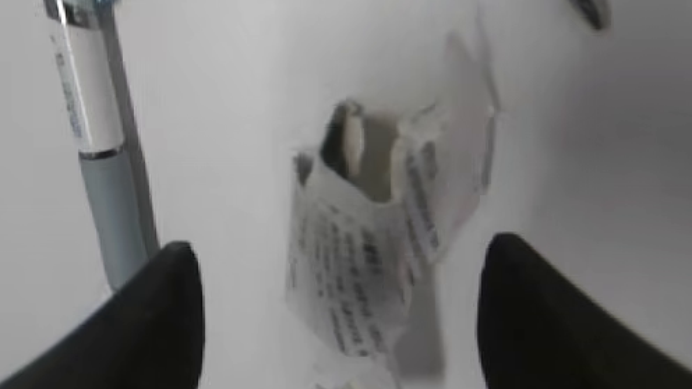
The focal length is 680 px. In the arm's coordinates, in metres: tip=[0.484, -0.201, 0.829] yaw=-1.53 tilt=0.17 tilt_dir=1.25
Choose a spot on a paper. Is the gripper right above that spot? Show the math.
Paper: pixel (375, 246)
Where the gripper would land: (349, 258)
Gap right in the picture ~ 0.005 m
Gap up in the picture ~ 0.005 m
Picture right, in the arm's axes = (cos(yaw), sin(yaw)) = (cos(-1.53), sin(-1.53)) = (0.041, -0.999)
Picture up, in the arm's axes = (-sin(yaw), cos(yaw)) = (0.999, 0.041)
Move = gap right * picture right + gap up * picture up = 0.005 * (0.041, -0.999) + 0.005 * (0.999, 0.041) = (0.005, -0.005) m
Goal = tip + move = (0.484, -0.201) + (0.005, -0.005) = (0.489, -0.206) m
Length of the move = sqrt(0.005**2 + (-0.005)**2) = 0.007 m
Lined up (within 0.02 m)? 0.007 < 0.02, so yes
